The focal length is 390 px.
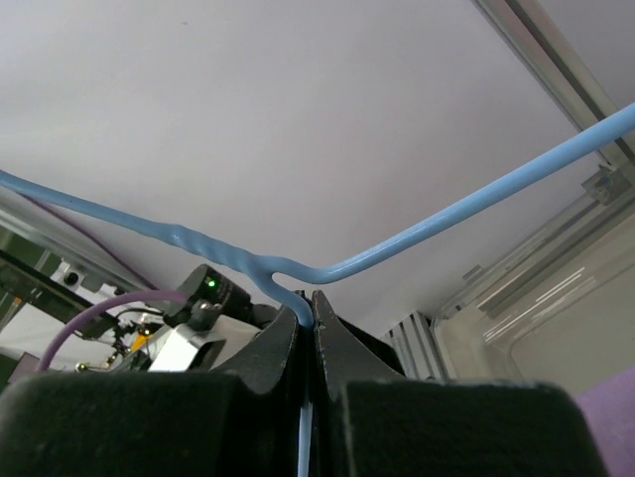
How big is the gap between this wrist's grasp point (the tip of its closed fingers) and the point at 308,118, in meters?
0.49

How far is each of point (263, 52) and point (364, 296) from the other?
1.575ft

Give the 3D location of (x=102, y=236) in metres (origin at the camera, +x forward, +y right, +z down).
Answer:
(0.714, -0.397, -0.011)

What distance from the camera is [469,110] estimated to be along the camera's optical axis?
1.926ft

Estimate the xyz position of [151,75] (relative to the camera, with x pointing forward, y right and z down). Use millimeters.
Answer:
(563, -243, -244)

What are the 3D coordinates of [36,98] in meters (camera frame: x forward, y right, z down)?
(0.580, -0.424, -0.215)

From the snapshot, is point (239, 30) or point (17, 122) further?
point (17, 122)

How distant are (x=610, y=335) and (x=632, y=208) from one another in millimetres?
188

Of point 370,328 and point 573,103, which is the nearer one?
point 573,103

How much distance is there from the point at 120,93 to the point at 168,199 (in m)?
0.18

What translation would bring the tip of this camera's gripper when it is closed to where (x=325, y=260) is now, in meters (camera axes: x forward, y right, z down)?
(0.587, 0.020, 0.016)

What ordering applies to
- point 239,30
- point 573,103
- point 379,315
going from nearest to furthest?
point 573,103, point 239,30, point 379,315

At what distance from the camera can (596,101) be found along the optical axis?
476mm

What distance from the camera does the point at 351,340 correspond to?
0.312 feet

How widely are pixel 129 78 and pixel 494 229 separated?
2.125 feet

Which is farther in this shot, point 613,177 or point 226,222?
point 226,222

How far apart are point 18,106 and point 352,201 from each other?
54.0cm

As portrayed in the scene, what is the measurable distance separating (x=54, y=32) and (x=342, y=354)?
66.0 cm

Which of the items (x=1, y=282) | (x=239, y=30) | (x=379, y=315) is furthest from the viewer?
(x=379, y=315)

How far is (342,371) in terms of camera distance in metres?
0.07

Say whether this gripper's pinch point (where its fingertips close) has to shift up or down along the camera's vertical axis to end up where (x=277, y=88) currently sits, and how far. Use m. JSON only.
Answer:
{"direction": "up", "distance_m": 0.246}

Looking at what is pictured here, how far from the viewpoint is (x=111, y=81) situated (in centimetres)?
56.8

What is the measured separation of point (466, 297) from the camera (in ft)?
2.22

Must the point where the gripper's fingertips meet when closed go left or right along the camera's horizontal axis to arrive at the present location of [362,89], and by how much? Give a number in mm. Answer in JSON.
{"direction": "right", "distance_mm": 70}

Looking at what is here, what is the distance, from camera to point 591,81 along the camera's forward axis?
46.6cm

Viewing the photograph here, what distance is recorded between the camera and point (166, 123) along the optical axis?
60.1 cm

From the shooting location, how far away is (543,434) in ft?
0.10
